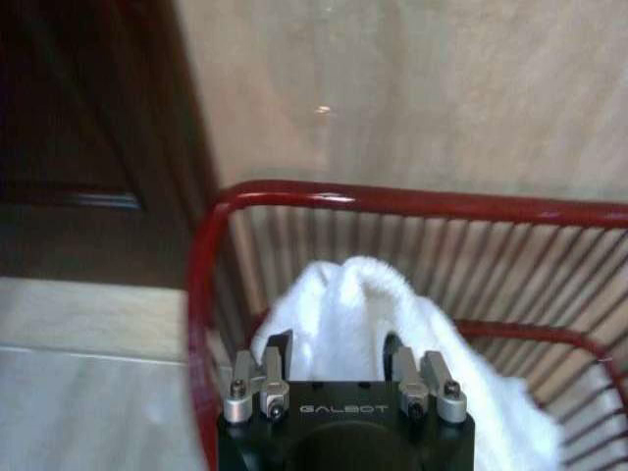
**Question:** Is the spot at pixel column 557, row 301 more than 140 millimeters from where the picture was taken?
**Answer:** Yep

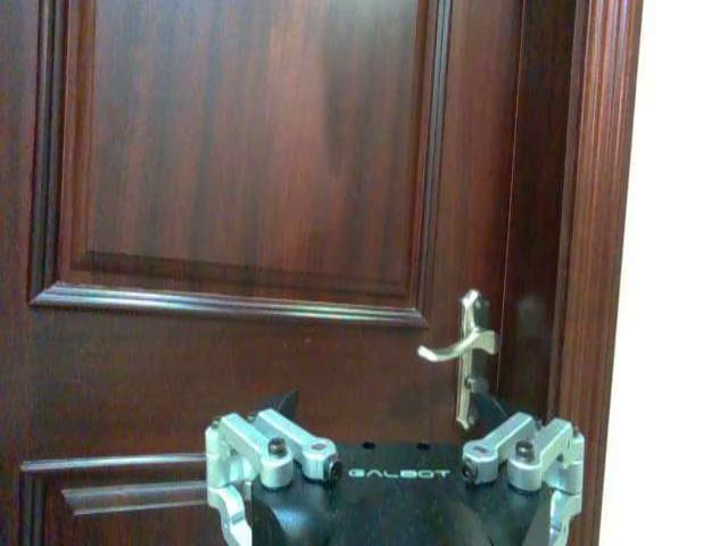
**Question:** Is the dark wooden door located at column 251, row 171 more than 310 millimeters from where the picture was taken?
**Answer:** Yep

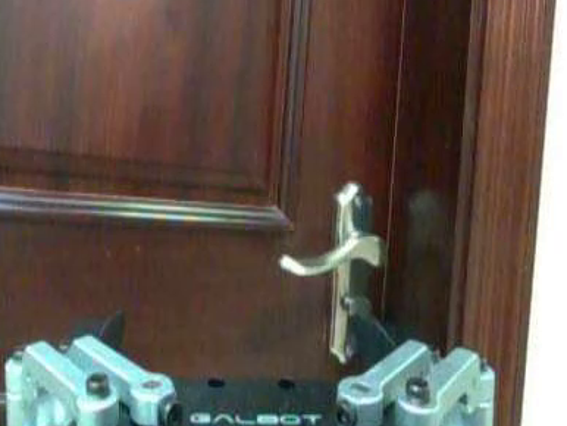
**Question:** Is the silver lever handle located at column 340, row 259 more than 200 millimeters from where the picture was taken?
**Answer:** Yep

